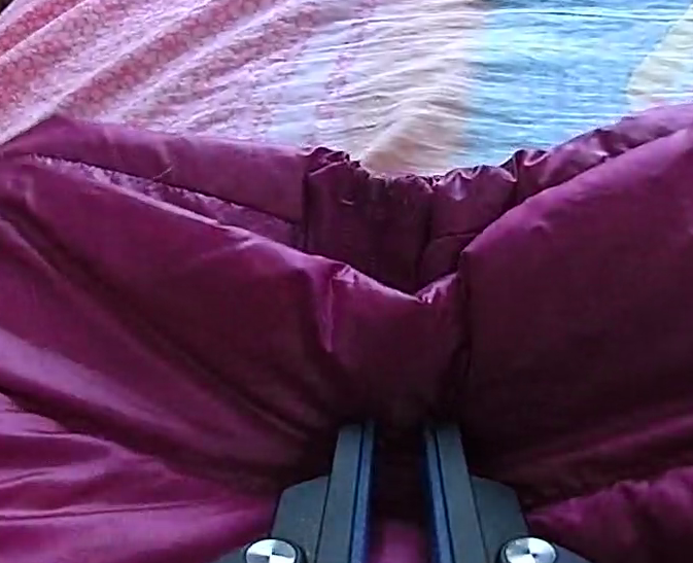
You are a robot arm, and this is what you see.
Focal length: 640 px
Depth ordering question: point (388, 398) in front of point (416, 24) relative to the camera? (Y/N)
Y
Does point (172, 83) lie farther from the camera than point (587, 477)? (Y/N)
Y
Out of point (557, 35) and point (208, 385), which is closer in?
That would be point (208, 385).
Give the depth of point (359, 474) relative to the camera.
Somewhere near 100 mm.
